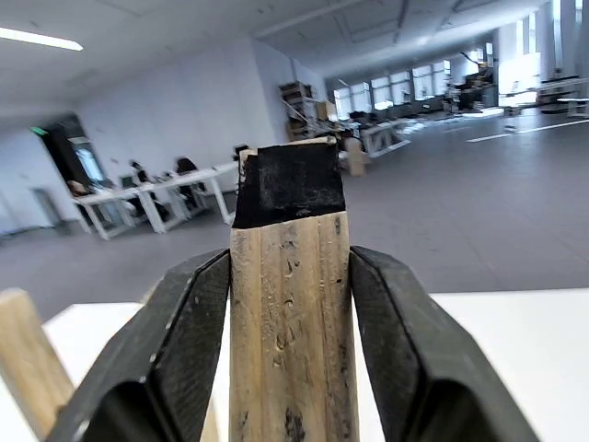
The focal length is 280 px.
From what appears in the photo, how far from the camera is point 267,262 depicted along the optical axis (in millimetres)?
93

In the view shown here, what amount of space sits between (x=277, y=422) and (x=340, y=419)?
1.9 centimetres

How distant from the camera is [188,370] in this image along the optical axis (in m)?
0.06

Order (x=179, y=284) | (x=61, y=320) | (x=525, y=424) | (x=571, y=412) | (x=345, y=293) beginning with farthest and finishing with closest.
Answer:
(x=61, y=320) → (x=571, y=412) → (x=345, y=293) → (x=179, y=284) → (x=525, y=424)

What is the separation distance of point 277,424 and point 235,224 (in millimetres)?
65

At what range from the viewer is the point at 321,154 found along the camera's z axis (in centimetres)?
10.2

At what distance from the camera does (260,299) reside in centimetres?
9.1

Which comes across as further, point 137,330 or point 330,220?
point 330,220

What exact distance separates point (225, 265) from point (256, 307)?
0.056 ft

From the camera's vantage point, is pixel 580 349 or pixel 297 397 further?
pixel 580 349

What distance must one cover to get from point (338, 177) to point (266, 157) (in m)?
0.03

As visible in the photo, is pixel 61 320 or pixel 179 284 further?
pixel 61 320

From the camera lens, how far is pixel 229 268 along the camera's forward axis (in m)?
0.10

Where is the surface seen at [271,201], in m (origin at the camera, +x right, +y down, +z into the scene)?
(-0.007, -0.013, 0.097)

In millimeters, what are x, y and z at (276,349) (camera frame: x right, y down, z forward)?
(-5, 35, 88)

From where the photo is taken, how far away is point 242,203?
0.10 m

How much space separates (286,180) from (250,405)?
0.07 metres

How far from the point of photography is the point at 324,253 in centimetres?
9.2

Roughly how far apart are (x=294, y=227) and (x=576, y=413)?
35.8 centimetres

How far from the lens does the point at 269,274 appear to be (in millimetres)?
92

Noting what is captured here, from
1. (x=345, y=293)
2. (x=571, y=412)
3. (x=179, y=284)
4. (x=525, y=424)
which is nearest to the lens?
(x=525, y=424)

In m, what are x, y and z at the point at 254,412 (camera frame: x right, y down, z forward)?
(-0.011, 0.053, 0.086)

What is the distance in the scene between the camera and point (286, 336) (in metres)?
0.09
